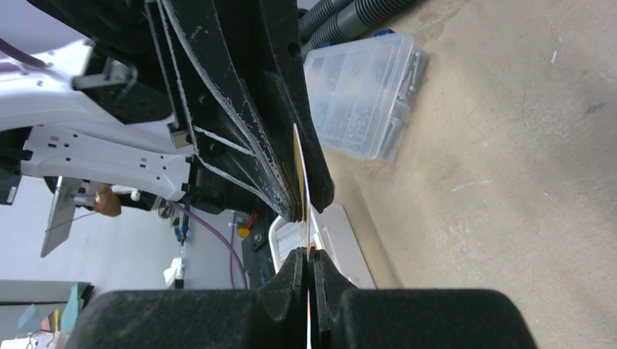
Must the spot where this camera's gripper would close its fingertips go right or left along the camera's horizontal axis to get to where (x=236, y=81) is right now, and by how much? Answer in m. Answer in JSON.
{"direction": "left", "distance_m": 0.034}

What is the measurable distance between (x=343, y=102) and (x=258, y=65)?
0.768ft

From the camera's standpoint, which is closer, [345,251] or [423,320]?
[423,320]

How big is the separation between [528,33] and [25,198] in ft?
9.105

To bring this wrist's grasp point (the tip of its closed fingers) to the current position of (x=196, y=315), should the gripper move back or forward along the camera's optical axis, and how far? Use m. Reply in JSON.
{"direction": "back", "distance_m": 0.116}

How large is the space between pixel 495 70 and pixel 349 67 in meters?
0.162

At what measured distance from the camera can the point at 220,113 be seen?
17.7 centimetres

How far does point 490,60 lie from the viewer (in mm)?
281

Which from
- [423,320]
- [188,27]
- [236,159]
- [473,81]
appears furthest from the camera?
[473,81]

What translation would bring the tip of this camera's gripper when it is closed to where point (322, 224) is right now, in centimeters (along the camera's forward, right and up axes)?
(20.0, 1.1, -2.4)

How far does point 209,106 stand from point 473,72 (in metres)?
0.245

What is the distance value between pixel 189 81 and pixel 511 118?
24.4 cm

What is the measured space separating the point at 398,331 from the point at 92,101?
12.66 inches

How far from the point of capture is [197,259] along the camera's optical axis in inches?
34.03

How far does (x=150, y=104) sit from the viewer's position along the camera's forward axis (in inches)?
10.50

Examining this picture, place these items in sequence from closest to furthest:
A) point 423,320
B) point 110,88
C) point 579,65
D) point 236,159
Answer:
1. point 423,320
2. point 236,159
3. point 579,65
4. point 110,88

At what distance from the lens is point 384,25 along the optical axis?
41.0cm

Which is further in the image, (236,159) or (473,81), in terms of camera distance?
(473,81)

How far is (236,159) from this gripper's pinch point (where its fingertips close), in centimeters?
6.7

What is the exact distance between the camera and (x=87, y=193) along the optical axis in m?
1.114

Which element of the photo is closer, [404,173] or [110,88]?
[110,88]

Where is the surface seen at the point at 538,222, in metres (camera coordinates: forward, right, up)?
(0.225, 0.162, -0.032)

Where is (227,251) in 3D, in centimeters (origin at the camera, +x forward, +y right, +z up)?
(69.3, -19.1, -16.0)

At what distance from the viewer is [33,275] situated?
2011 millimetres

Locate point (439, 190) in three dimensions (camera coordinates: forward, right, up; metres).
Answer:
(0.298, 0.119, -0.011)

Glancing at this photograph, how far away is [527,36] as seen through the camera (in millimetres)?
259

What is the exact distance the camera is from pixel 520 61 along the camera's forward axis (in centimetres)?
25.9
